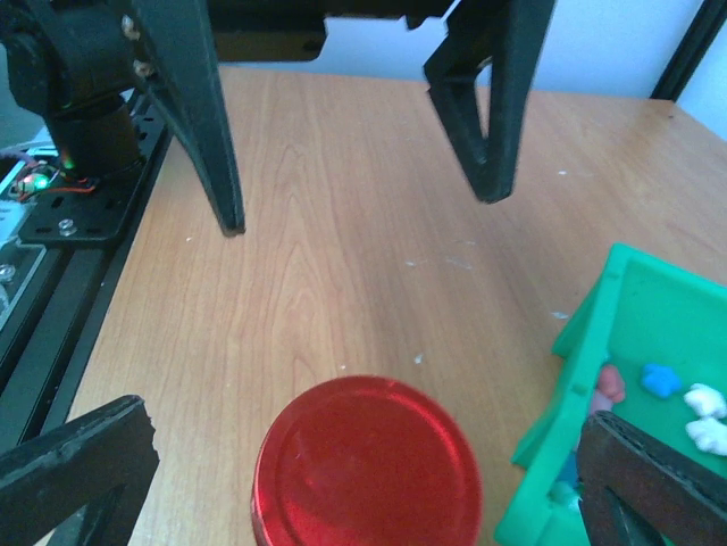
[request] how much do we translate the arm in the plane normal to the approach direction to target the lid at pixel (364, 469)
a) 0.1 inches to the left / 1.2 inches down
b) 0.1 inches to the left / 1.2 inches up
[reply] a) 0.1 inches to the left / 1.2 inches down
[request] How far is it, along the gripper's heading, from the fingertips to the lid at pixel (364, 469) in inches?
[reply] 0.6 inches
